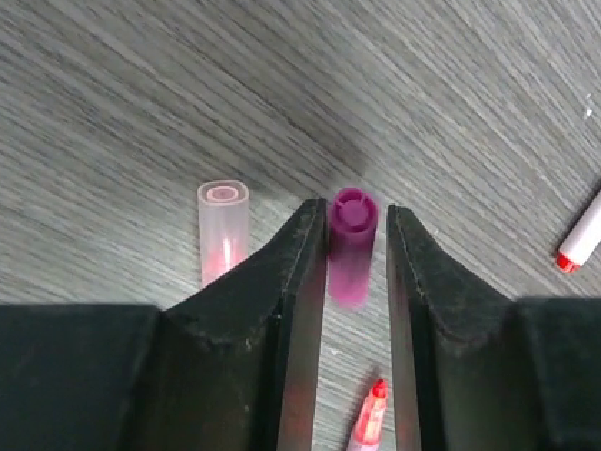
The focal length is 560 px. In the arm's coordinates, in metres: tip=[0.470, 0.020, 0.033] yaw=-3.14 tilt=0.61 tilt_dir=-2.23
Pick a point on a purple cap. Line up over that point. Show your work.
Purple cap: at (354, 208)
Spot straight below the gripper: (353, 213)
Offset right in the picture: about -0.004 m
Offset up in the picture: about 0.007 m
Picture right, in the arm's axes = (cos(yaw), sin(yaw)) = (cos(-3.14), sin(-3.14)) = (-1.000, -0.002)
Picture up, in the arm's axes = (-sin(yaw), cos(yaw)) = (0.002, -1.000)
Move = offset right * picture right + offset up * picture up = -0.004 * (-1.000, -0.002) + 0.007 * (0.002, -1.000) = (0.004, -0.007) m
Goal = tip + move = (0.470, 0.020) + (0.004, -0.007) = (0.474, 0.013) m
Distance to move = sqrt(0.004^2 + (-0.007)^2) = 0.008 m
Lined up already (within 0.02 m)? 0.008 < 0.02, so yes
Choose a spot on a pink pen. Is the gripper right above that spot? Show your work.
Pink pen: at (367, 433)
Spot straight below the gripper: (353, 213)
Offset right in the picture: about 0.010 m
Offset up in the picture: about -0.099 m
Picture right, in the arm's axes = (cos(yaw), sin(yaw)) = (cos(-3.14), sin(-3.14)) = (-1.000, -0.002)
Picture up, in the arm's axes = (-sin(yaw), cos(yaw)) = (0.002, -1.000)
Move = offset right * picture right + offset up * picture up = 0.010 * (-1.000, -0.002) + (-0.099) * (0.002, -1.000) = (-0.010, 0.099) m
Goal = tip + move = (0.470, 0.020) + (-0.010, 0.099) = (0.460, 0.119) m
Distance to move = sqrt((-0.010)^2 + 0.099^2) = 0.100 m
Lined up (within 0.02 m)? 0.100 >= 0.02, so no
